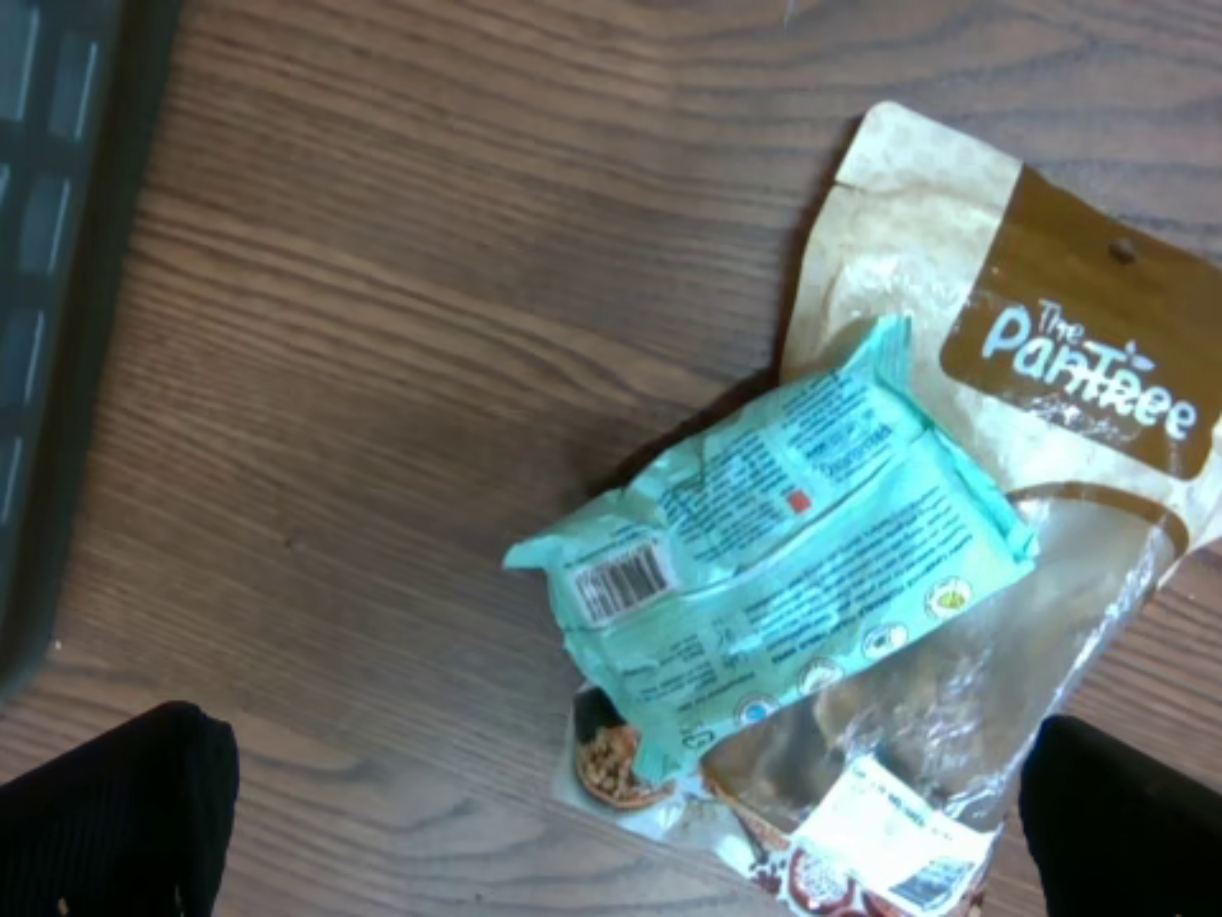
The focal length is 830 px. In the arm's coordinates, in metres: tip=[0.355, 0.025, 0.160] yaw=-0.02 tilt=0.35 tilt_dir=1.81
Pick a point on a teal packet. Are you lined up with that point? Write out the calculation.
Teal packet: at (810, 533)
Where the gripper would land: (661, 529)
Offset right in the picture ~ 0.039 m
Offset up in the picture ~ 0.002 m
Picture right, in the arm's axes = (cos(yaw), sin(yaw)) = (cos(-0.02), sin(-0.02)) = (1.000, -0.020)
Picture up, in the arm's axes = (-sin(yaw), cos(yaw)) = (0.020, 1.000)
Move = offset right * picture right + offset up * picture up = 0.039 * (1.000, -0.020) + 0.002 * (0.020, 1.000) = (0.039, 0.001) m
New position = tip + move = (0.355, 0.025) + (0.039, 0.001) = (0.394, 0.026) m
Distance to move = sqrt(0.039**2 + 0.001**2) = 0.039 m
Lined up (within 0.02 m)? 0.039 >= 0.02, so no
